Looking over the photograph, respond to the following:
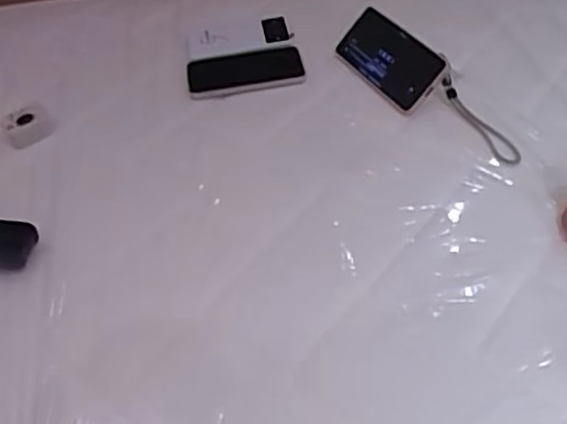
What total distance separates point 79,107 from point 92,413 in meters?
0.46

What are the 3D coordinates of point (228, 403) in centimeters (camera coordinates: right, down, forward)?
(-4.7, 16.3, 56.5)

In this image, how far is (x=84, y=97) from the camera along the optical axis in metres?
0.91

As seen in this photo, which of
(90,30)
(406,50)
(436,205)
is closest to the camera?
(436,205)

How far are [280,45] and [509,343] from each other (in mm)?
541

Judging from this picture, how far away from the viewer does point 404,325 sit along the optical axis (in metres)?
0.60

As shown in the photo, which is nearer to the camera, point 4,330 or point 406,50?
point 4,330

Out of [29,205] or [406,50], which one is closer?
[29,205]

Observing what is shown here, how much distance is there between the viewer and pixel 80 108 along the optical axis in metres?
0.88

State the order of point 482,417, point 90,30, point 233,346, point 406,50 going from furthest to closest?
point 90,30, point 406,50, point 233,346, point 482,417

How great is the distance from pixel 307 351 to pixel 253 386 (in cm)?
5.7

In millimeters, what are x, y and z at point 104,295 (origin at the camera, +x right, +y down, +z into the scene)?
(-173, 80, 624)

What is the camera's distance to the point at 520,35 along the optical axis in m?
0.88

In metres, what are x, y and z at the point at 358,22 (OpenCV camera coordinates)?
(0.103, -0.264, 0.877)

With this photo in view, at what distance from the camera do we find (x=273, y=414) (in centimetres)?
55.6

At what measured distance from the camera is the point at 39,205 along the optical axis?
2.382 feet

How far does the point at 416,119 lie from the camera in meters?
0.78

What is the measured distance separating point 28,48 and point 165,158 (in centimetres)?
44.5

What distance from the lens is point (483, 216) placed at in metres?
0.68

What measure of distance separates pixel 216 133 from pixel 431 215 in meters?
0.29

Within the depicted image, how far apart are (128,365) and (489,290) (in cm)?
33.5

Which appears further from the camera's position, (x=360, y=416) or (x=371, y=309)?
(x=371, y=309)

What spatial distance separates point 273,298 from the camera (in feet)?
2.05
